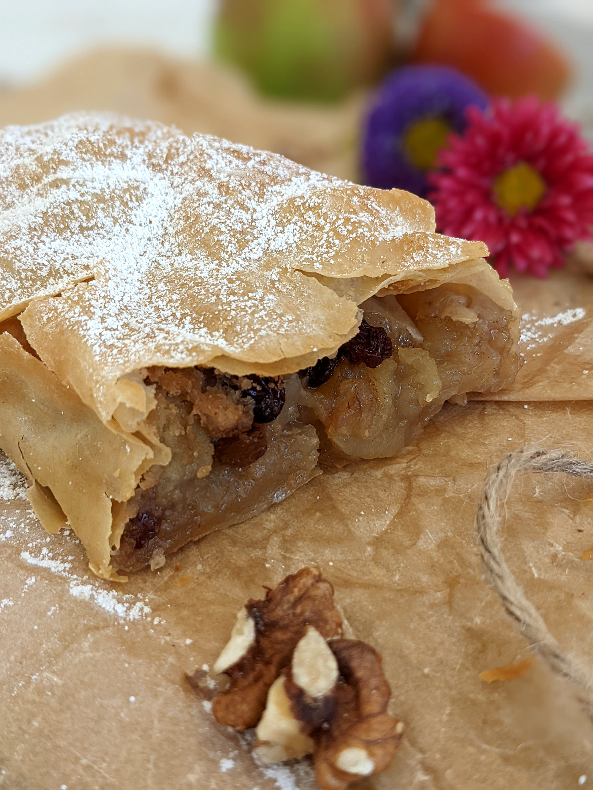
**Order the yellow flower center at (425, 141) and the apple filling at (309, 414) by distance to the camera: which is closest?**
The apple filling

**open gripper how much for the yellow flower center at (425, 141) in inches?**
0.6 inches

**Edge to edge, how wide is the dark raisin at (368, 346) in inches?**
0.4 inches

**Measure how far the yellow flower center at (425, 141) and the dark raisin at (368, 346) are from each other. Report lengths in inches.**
5.0 inches

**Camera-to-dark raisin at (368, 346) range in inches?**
8.6 inches

